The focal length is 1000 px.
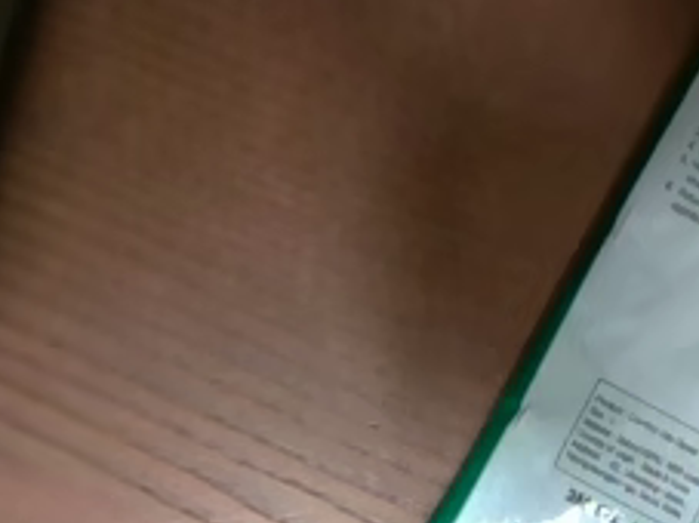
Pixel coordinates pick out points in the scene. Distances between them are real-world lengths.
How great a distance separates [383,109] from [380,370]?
0.205 ft

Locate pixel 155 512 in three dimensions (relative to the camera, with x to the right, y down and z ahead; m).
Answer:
(-0.044, 0.059, 0.243)

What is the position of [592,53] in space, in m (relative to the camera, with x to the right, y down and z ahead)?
(0.059, -0.050, 0.238)

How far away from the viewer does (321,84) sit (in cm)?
24.6

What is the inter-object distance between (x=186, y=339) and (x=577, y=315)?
3.64 inches

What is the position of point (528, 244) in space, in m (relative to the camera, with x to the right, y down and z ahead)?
(0.043, -0.004, 0.236)

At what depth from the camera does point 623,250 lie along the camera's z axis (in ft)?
0.734

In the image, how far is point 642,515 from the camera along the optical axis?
0.707ft

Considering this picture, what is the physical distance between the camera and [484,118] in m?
0.240

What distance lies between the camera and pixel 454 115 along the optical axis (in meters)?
0.241

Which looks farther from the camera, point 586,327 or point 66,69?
point 66,69

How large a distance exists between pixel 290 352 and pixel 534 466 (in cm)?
6.3

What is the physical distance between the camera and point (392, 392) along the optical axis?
0.780 feet

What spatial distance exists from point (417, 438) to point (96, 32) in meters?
0.124

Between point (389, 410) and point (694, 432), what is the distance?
7.1 cm

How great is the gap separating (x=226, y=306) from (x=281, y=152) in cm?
3.9

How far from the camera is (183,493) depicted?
0.242 m

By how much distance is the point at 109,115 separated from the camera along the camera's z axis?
0.826 feet

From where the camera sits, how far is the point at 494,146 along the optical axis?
0.785ft

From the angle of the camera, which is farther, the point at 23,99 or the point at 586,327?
the point at 23,99

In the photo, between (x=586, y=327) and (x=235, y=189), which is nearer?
(x=586, y=327)
